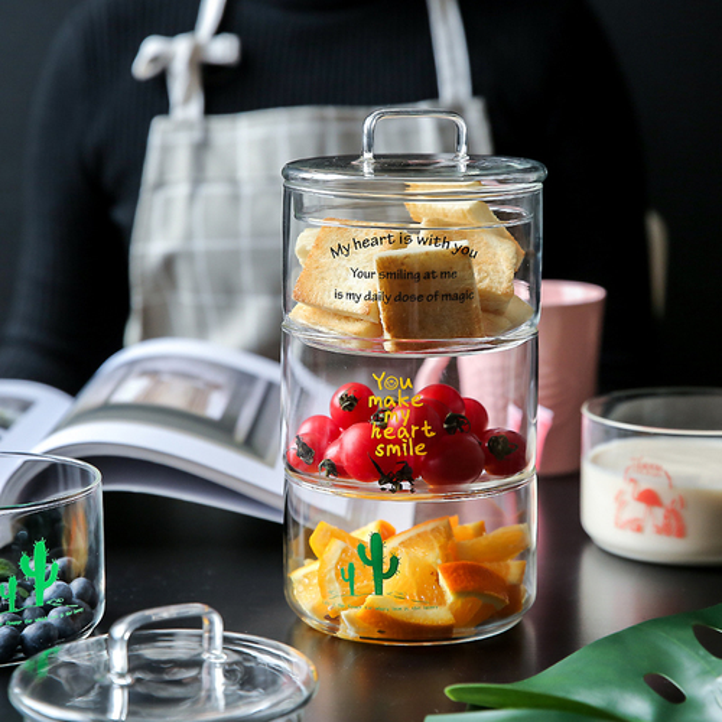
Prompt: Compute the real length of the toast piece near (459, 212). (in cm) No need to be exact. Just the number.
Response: 5

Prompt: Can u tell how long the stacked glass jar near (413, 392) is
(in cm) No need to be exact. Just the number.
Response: 21

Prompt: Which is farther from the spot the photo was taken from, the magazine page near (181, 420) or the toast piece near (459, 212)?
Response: magazine page

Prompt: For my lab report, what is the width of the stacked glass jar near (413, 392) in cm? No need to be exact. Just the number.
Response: 10

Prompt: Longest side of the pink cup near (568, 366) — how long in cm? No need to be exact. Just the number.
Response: 11

